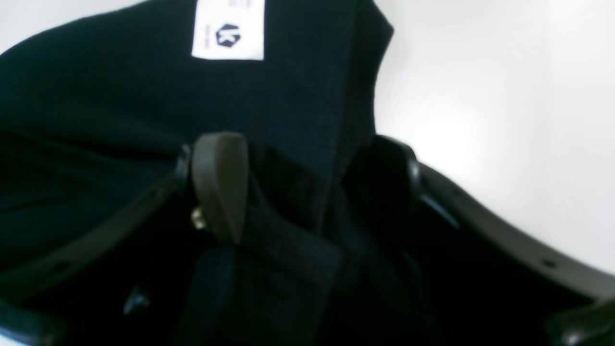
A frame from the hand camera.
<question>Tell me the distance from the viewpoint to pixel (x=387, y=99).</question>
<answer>Approx. 11.6cm</answer>
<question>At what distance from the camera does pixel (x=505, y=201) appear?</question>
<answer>Approx. 10.6cm</answer>
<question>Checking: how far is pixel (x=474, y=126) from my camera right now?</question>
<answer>Approx. 11.2cm</answer>
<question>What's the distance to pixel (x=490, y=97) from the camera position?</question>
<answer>Approx. 11.3cm</answer>
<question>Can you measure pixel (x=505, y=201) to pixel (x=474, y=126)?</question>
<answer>Approx. 3.3cm</answer>
